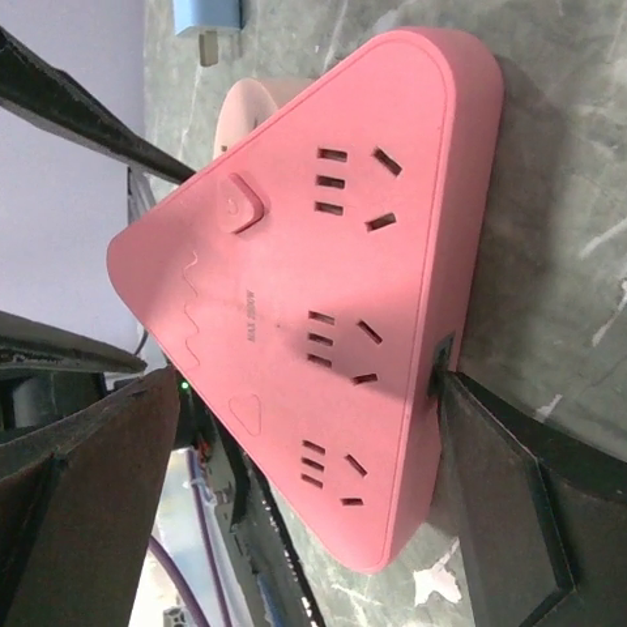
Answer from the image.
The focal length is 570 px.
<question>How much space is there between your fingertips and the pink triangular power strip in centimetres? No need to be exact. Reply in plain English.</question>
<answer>Around 3 centimeters to the pink triangular power strip.</answer>
